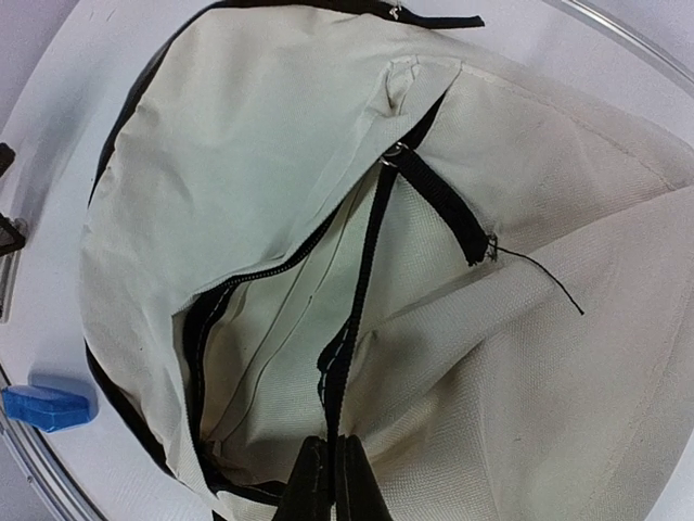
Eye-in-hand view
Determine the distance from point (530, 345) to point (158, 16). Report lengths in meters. The Euclidean distance from point (530, 345) to point (158, 16) measures 0.505 m.
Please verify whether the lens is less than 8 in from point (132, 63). no
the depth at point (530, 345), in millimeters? Seen from the camera, point (530, 345) lies at a depth of 203 mm.
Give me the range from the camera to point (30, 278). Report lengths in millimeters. The estimated depth of point (30, 278) from the camera is 366 mm.
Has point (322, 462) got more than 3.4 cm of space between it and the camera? yes
